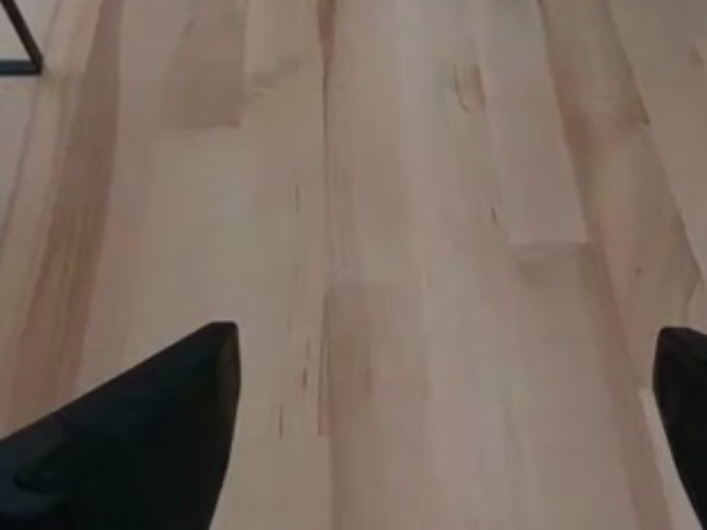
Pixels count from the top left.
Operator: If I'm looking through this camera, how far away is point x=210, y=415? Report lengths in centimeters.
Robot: The depth is 9.0 centimeters.
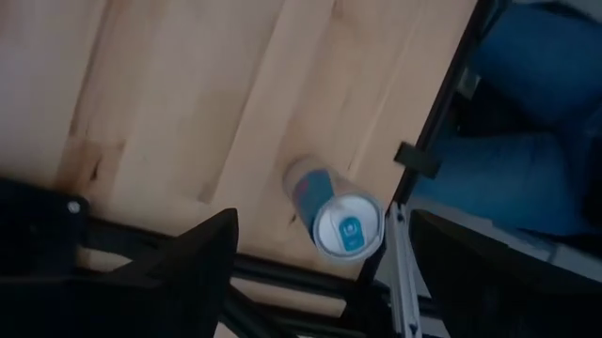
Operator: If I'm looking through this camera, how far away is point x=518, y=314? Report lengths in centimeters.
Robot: The depth is 6.1 centimeters.
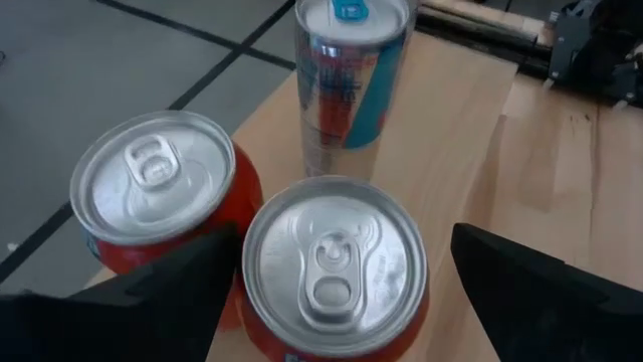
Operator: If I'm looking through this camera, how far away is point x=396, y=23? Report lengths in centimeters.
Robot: The depth is 13.7 centimeters.
